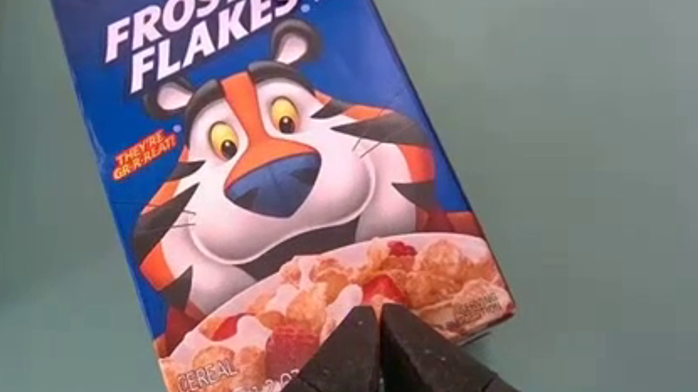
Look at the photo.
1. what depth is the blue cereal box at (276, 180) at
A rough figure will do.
0.12 metres
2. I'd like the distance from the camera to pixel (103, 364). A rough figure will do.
0.16 metres
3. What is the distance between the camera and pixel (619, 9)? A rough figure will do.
0.21 metres
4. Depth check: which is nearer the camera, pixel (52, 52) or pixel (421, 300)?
Pixel (421, 300)
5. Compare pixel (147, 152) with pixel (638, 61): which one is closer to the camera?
Pixel (147, 152)
